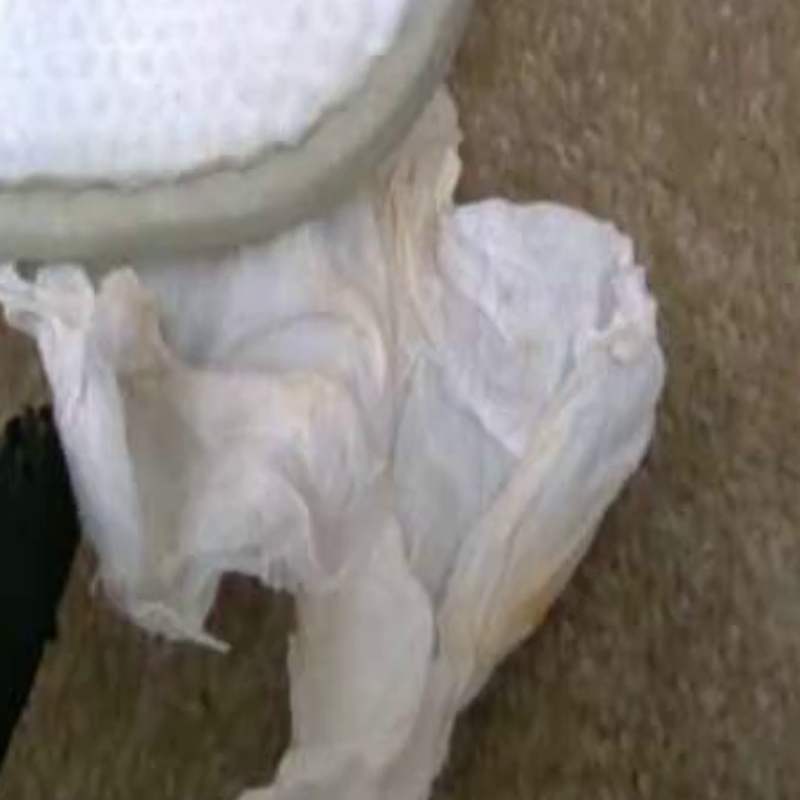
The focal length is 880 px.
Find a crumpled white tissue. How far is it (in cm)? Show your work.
Pixel: (376, 483)
Opposite edges: (111, 601), (656, 412)
Size in pixels = √((656 − 111)² + (601 − 412)²) = 577 px
True size ≈ 7.9 cm
Depth = focal length × true size / size in pixels = 880 × 7.9 / 577 = 12.0 cm
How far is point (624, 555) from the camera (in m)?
0.137
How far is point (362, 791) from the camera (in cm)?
11.2
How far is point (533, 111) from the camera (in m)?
0.155
